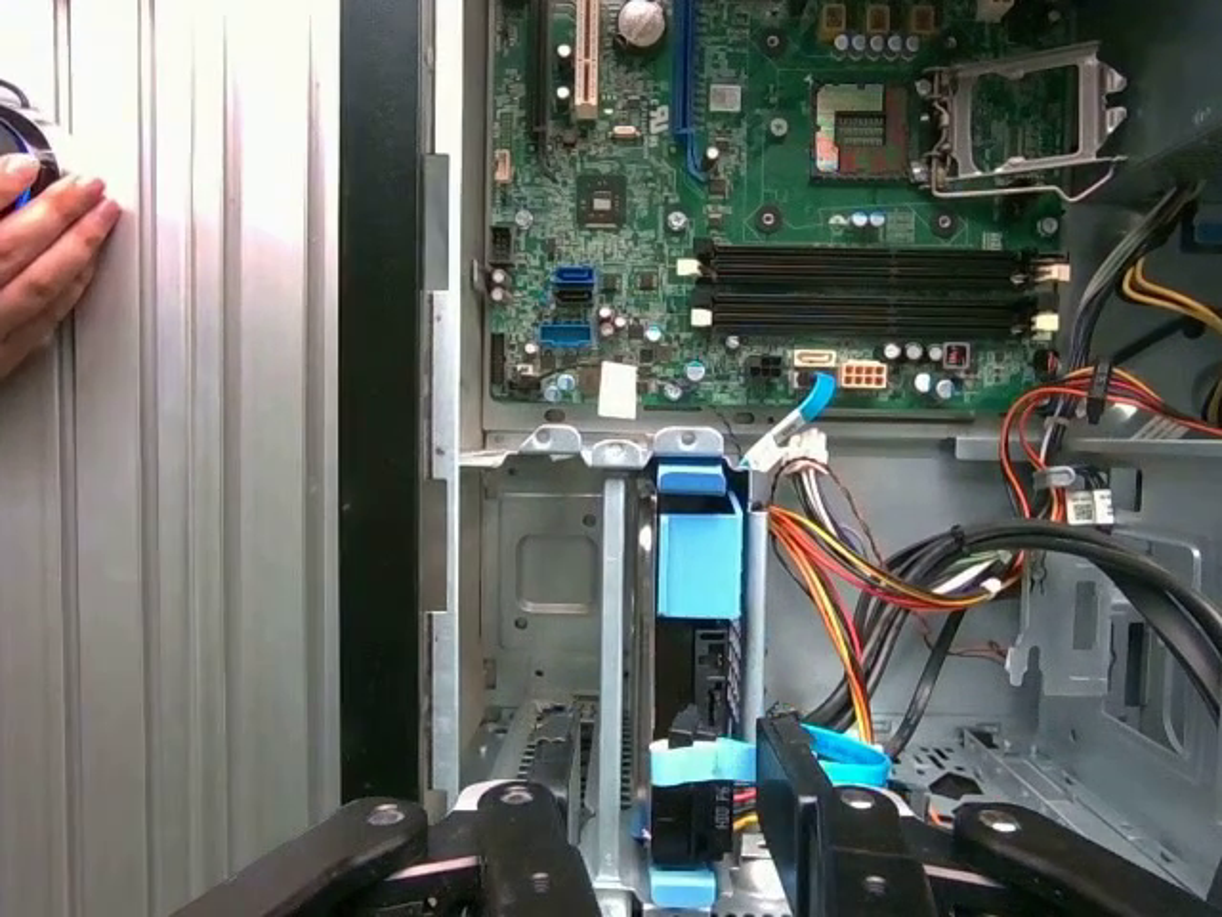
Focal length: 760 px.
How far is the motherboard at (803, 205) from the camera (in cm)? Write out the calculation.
Actual span ≈ 24.4 cm
Endpoints: (492, 203), (1061, 207)
Span in the image = √((1061 − 492)² + (207 − 203)²) = 569 px
Distance from the camera = focal length × actual span ÷ span in the image = 760 × 24.4 ÷ 569 = 32.6 cm
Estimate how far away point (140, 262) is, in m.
0.350
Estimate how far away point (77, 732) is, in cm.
36.1
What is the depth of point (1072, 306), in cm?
32.8
